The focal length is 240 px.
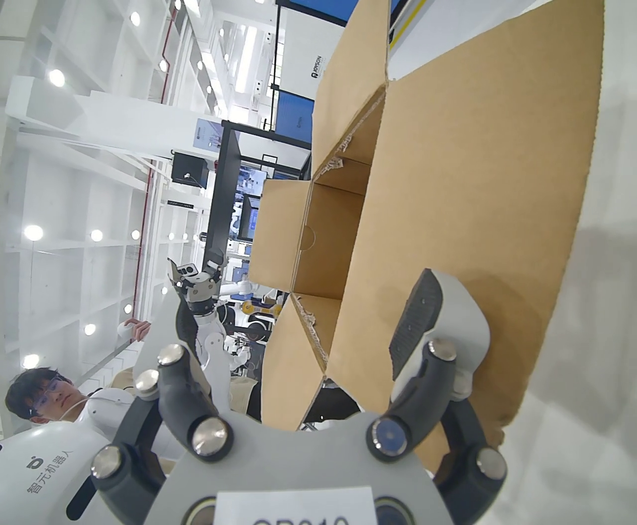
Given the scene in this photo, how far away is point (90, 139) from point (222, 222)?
4327 millimetres

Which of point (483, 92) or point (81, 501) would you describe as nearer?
point (483, 92)

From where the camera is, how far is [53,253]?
11.781 feet

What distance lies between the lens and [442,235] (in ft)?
0.415

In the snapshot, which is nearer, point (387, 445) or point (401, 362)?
point (387, 445)

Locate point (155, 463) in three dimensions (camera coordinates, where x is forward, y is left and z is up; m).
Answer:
(0.066, 0.045, -0.057)

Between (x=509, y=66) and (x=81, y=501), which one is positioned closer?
(x=509, y=66)

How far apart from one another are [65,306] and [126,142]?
295.2cm

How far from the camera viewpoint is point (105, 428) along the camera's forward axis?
18.75 inches

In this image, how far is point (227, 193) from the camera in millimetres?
991

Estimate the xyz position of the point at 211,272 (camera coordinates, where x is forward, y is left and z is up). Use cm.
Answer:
(57.1, 23.8, -2.3)

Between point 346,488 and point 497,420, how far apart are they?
0.075 m

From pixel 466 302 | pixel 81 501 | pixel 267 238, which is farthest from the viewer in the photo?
pixel 267 238

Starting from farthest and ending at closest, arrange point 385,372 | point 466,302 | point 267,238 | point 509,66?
1. point 267,238
2. point 385,372
3. point 509,66
4. point 466,302

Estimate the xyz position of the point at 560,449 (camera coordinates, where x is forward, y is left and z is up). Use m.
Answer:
(0.154, -0.179, -0.133)

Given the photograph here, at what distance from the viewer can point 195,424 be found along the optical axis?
0.199 feet

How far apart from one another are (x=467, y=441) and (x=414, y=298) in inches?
1.83

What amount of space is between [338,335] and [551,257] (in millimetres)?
140

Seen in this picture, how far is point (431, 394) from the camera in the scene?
63 mm

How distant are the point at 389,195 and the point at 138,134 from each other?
485.4 cm

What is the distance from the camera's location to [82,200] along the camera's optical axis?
400.1 cm

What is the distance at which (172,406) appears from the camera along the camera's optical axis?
63 millimetres

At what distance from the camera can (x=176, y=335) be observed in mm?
87
